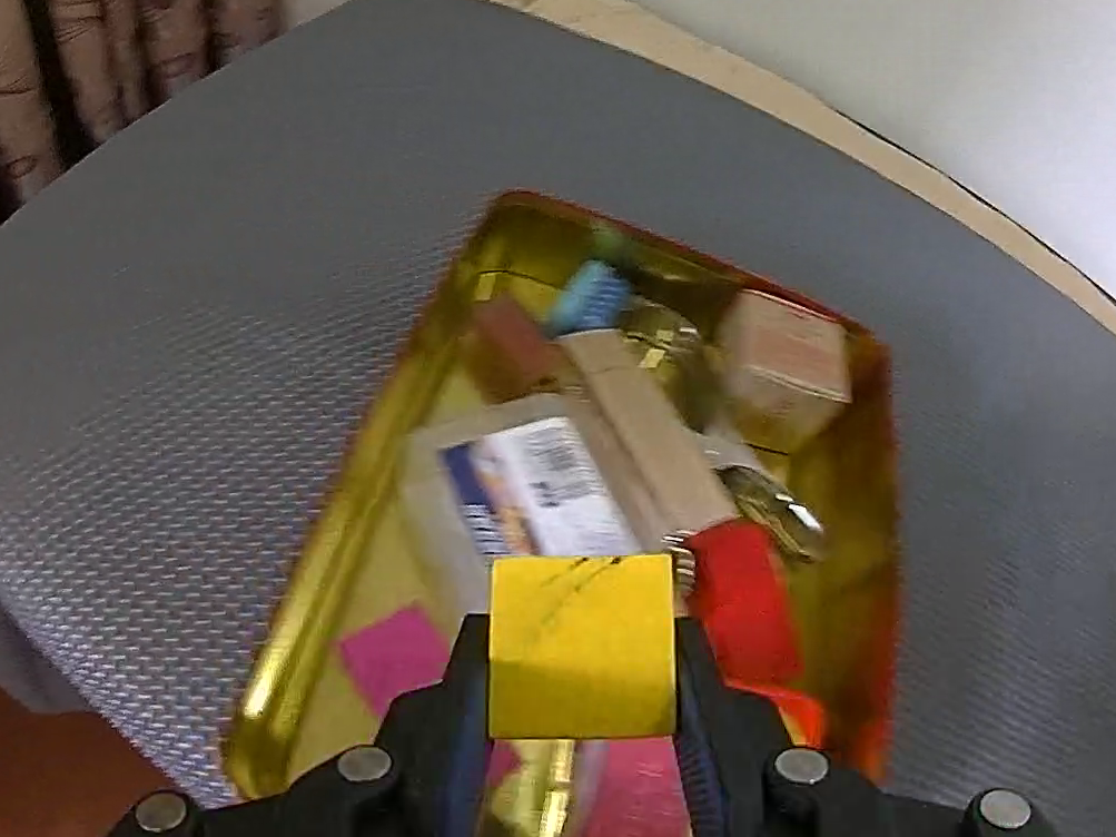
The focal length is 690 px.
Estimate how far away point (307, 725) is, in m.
0.187
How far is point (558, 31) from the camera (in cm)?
45.2
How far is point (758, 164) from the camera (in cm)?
41.5
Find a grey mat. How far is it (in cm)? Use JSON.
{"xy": [126, 396], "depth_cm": 23.5}
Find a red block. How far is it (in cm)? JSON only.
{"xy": [743, 608], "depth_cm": 22.6}
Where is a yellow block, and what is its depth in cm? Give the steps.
Position in the image: (582, 643)
Edge pixels: (489, 647), (674, 647)
Span in pixels = 674 − 489 = 185 px
True span ≈ 3.0 cm
Depth = focal length × true span ÷ span in pixels = 690 × 3.0 ÷ 185 = 11.2 cm
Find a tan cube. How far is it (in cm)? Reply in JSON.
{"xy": [788, 357], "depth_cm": 25.8}
